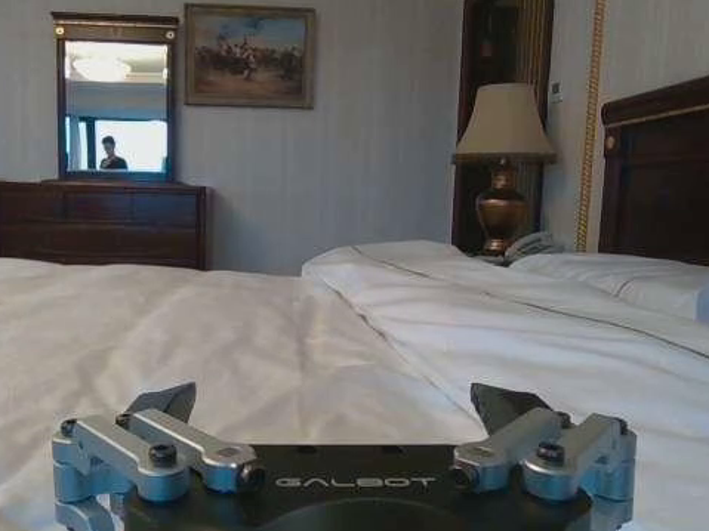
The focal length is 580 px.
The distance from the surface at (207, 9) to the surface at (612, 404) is 358.6 centimetres.
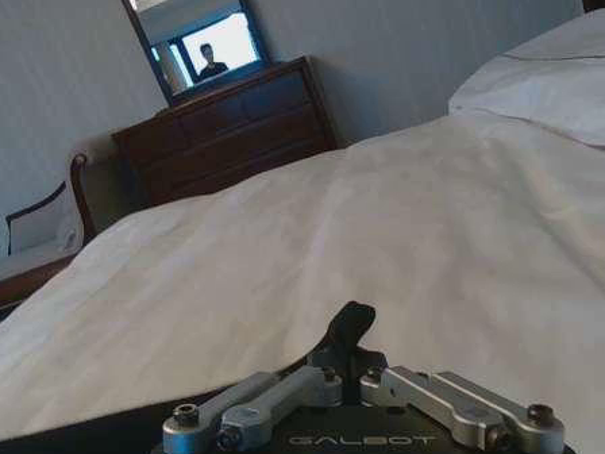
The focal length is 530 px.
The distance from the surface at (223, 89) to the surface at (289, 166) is 166.5 centimetres.
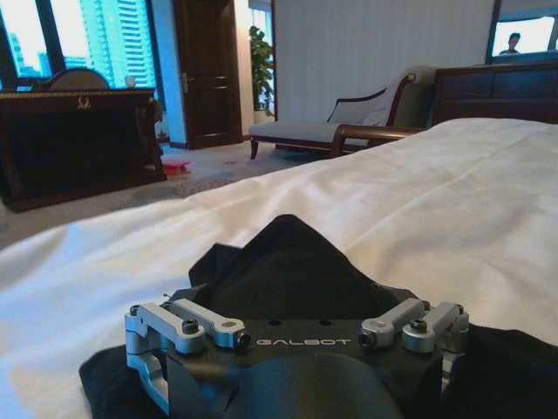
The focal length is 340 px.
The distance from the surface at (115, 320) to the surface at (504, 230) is 33.6 centimetres.
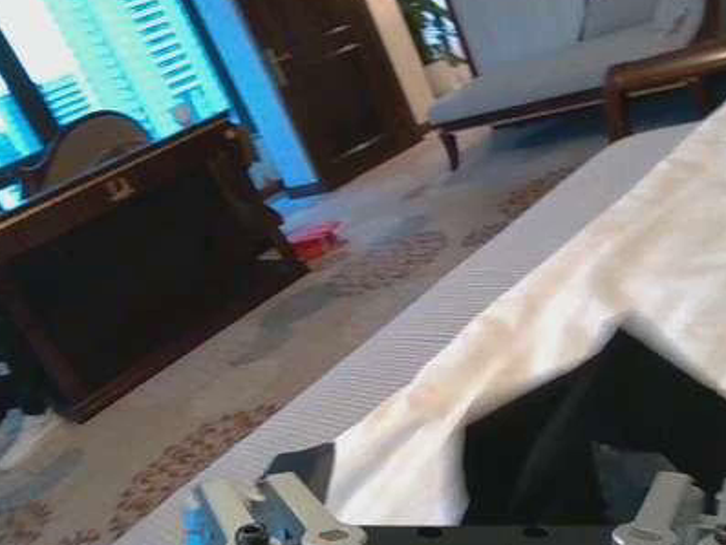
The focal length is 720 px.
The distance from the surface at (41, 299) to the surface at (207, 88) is 265.4 centimetres.
